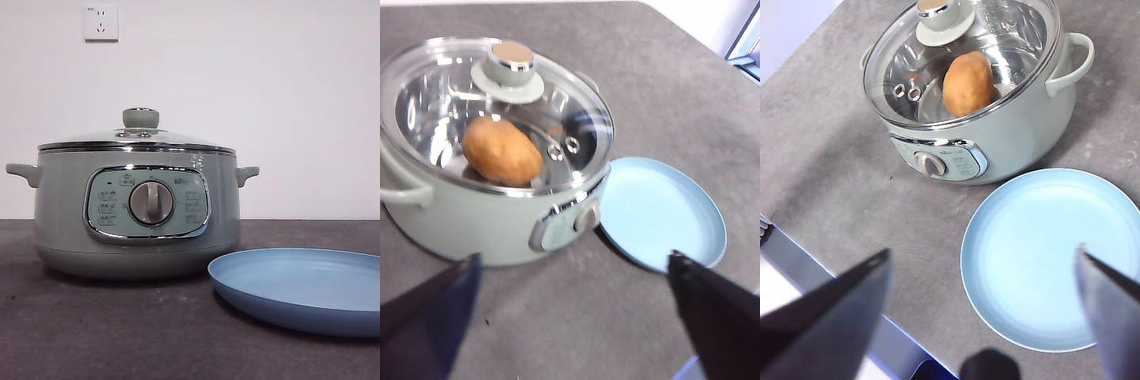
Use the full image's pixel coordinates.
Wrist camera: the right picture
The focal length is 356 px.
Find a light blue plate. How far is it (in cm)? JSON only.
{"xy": [1057, 258], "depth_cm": 39.2}
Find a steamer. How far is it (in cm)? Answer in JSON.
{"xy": [993, 127], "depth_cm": 36.7}
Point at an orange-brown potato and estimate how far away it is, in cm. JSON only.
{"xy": [968, 84], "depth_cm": 43.0}
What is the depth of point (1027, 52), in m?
0.47
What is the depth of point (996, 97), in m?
0.51
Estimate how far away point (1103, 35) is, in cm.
53.7
